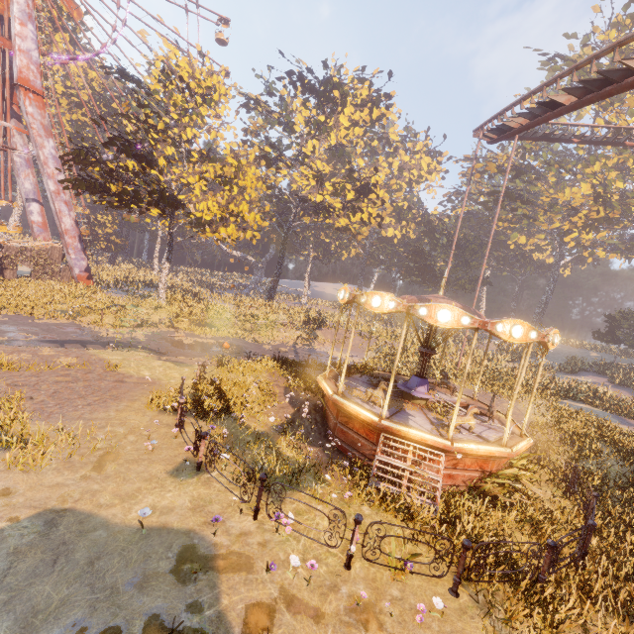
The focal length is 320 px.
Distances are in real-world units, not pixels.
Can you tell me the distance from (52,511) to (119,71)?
2720 centimetres

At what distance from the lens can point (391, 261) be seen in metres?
62.5

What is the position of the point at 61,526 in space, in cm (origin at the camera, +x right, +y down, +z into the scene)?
(-439, 360, 545)

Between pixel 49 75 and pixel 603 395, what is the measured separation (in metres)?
50.6

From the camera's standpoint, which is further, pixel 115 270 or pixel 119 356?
pixel 115 270

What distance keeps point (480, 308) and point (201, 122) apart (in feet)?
208

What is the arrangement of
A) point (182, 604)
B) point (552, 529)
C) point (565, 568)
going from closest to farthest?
1. point (182, 604)
2. point (565, 568)
3. point (552, 529)

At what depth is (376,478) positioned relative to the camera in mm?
8859

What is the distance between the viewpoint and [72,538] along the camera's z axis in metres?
5.29

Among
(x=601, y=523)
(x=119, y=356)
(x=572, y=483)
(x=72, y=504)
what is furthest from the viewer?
(x=119, y=356)

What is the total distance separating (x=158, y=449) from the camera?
8.12 metres

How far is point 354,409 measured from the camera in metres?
10.1

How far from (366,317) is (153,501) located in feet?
173

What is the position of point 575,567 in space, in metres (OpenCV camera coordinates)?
(6.05, 5.86, 7.43)

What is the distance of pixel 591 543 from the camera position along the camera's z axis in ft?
28.0

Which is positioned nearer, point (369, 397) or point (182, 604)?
point (182, 604)

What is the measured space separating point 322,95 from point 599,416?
125ft

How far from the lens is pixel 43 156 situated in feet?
85.0

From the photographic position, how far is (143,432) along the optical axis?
875cm

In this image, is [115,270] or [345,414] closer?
[345,414]

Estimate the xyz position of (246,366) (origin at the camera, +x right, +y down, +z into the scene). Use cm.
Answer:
(-326, 226, 1460)

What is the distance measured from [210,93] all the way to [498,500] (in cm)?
2932

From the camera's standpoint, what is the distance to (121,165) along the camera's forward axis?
21.6 meters
